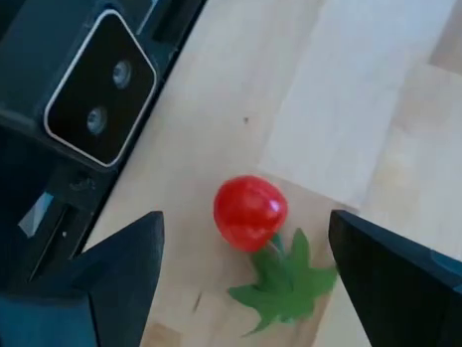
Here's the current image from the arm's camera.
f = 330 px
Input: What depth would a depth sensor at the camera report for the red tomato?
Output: 11.1cm
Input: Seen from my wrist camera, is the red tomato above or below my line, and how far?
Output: 0.6cm up
